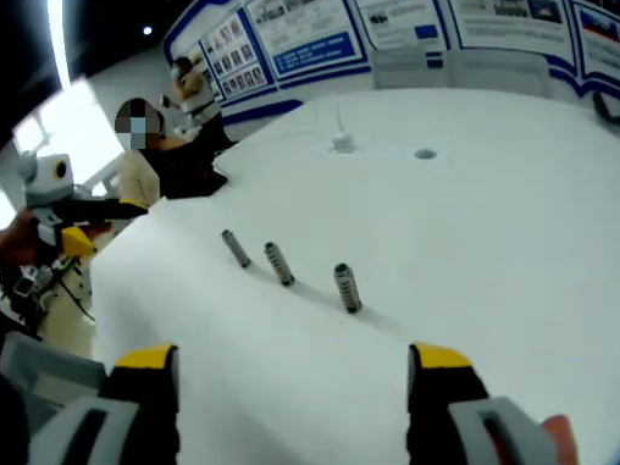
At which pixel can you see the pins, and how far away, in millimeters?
(280, 264), 262 millimeters

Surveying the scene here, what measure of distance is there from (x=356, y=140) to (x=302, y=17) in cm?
219.4

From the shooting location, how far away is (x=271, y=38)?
211.8 cm

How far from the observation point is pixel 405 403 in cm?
14.9

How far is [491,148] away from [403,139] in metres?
0.185

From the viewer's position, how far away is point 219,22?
225.2 centimetres

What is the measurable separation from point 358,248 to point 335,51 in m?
2.321

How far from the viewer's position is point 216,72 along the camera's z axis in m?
2.961

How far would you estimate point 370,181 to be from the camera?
1.290 ft

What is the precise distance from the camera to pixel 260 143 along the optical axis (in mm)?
767

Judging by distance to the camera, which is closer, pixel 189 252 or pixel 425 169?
pixel 425 169

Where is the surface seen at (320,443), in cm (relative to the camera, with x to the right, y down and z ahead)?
(1.1, 15.7, 14.2)

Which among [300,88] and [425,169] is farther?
[300,88]

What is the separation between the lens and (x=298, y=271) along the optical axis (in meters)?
0.293

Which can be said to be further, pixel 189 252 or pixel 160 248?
pixel 160 248

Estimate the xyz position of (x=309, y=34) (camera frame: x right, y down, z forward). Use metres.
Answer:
(0.025, -1.862, 1.888)

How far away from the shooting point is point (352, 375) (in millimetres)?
182

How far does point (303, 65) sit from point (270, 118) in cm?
97.8
